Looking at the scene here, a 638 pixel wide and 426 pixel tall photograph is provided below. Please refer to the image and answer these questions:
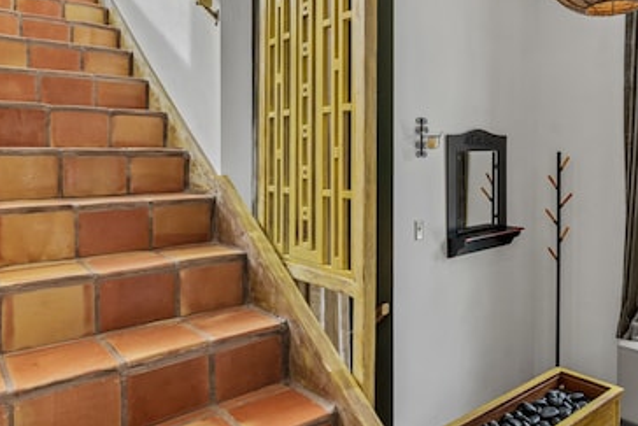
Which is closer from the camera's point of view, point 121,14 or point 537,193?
point 121,14

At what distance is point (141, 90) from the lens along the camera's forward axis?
8.55ft

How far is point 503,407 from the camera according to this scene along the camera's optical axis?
2.08m

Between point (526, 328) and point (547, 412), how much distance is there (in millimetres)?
1718

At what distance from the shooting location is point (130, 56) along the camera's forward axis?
9.19ft

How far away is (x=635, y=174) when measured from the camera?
9.62ft

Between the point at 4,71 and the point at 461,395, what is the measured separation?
114 inches

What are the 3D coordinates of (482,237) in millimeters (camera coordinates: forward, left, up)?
(3223, -1032, -149)

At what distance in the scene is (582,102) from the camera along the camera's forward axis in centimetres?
325

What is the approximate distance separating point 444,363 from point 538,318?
99 cm

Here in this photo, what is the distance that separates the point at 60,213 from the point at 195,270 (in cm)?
46

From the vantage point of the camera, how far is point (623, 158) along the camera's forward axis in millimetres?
3076

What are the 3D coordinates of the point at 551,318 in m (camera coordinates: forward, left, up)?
(3.61, -1.63, -0.73)

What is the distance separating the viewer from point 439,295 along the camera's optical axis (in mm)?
3089

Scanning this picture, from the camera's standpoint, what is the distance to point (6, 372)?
1.42m

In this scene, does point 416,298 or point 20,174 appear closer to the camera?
point 20,174

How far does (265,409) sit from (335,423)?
20 cm

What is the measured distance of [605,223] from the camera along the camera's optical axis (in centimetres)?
321

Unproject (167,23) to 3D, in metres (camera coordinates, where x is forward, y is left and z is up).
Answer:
(2.38, 0.66, 0.85)

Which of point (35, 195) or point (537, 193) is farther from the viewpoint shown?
point (537, 193)

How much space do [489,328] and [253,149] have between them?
2149 millimetres

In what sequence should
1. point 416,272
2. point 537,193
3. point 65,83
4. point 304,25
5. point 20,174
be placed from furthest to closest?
point 537,193 → point 416,272 → point 65,83 → point 20,174 → point 304,25

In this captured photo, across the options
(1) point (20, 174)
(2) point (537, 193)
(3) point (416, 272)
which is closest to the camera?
(1) point (20, 174)
